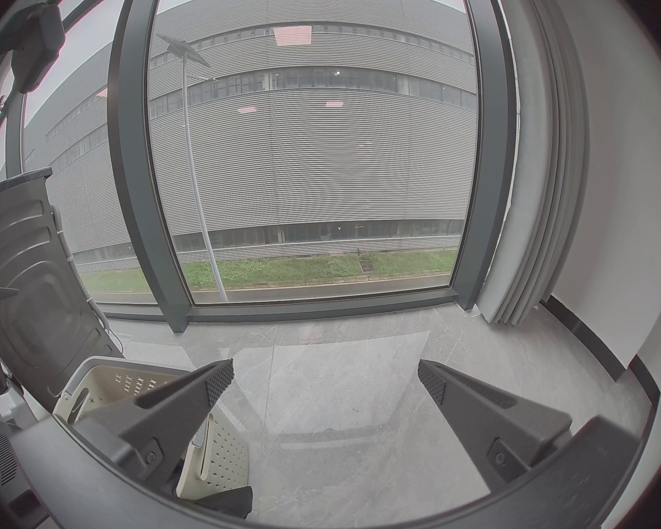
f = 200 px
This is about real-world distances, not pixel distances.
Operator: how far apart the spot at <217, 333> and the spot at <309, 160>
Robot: About 0.847 m.
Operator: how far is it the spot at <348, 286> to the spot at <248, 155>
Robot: About 0.724 m.
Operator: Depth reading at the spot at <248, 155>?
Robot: About 0.647 m.
